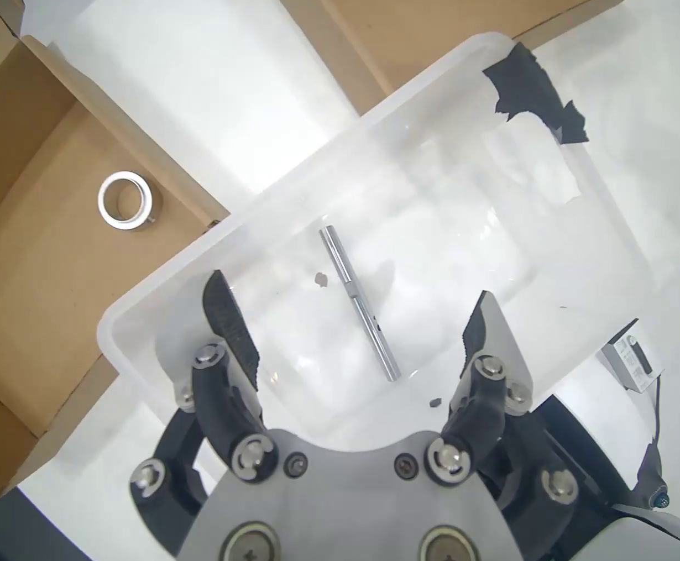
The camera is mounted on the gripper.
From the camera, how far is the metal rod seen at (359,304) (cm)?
~24.2 cm
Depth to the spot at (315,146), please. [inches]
~9.4 in
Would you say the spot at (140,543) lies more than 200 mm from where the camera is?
yes
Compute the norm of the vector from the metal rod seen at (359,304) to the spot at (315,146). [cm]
~14.9 cm
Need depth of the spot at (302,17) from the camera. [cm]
~21.0 cm
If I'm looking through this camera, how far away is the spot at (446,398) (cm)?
~25.3 cm
